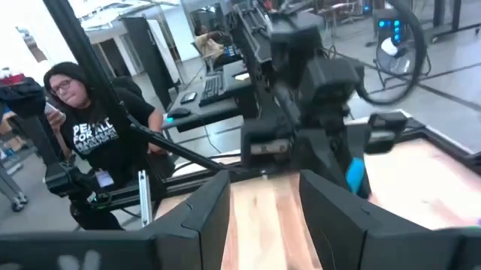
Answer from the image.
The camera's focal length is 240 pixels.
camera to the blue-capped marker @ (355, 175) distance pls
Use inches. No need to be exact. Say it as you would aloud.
nine inches

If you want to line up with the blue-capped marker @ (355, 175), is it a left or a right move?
right

